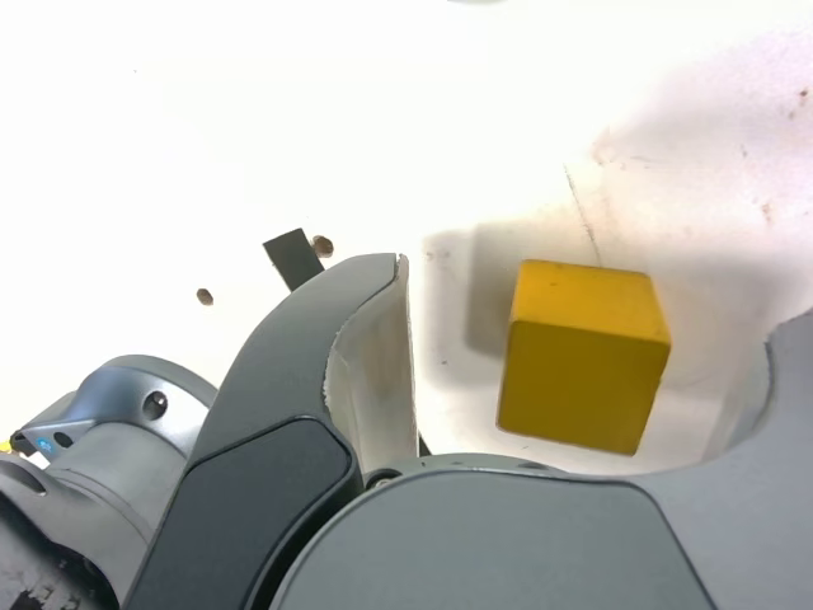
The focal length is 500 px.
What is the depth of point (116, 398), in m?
0.233
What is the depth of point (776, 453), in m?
0.061
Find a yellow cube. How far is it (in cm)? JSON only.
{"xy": [588, 336], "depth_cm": 12.9}
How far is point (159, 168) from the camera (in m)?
0.187
